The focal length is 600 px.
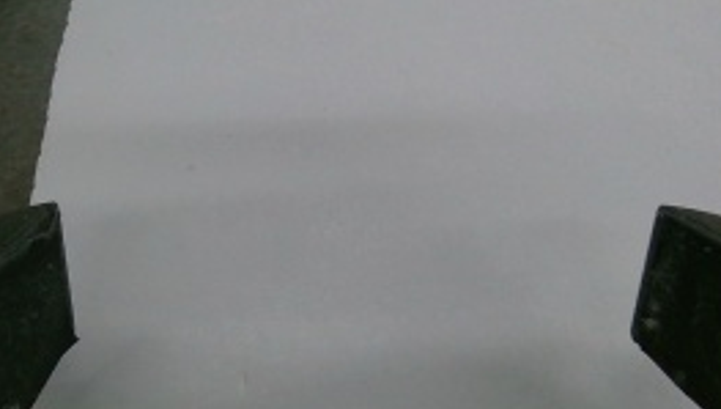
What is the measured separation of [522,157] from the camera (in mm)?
171

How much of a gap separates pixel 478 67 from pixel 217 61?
0.081 m

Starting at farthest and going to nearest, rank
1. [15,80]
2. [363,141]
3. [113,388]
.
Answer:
1. [15,80]
2. [363,141]
3. [113,388]

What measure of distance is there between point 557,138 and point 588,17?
56 millimetres

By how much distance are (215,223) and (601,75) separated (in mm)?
125

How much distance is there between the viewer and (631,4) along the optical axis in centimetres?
21.1

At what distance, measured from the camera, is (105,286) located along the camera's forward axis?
0.138 meters

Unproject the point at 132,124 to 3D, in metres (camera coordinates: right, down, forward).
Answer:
(-0.067, -0.023, 0.168)

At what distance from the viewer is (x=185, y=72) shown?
0.180 m

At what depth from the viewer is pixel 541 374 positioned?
0.447ft

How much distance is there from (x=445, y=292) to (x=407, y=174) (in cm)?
3.6

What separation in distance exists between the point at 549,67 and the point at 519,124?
0.027 m

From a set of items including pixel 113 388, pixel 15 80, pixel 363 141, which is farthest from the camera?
pixel 15 80

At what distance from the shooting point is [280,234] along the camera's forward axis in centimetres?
15.1

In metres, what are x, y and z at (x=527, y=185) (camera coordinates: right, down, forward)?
(0.044, -0.005, 0.166)

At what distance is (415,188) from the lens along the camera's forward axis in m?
0.163

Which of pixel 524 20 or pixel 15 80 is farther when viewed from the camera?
pixel 15 80

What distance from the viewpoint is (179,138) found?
0.166m

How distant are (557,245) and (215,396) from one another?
0.092m

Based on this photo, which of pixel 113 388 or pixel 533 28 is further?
pixel 533 28

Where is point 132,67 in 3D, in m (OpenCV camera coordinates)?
(-0.072, -0.043, 0.180)

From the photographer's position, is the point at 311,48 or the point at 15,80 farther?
the point at 15,80

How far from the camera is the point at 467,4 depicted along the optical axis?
0.206 m
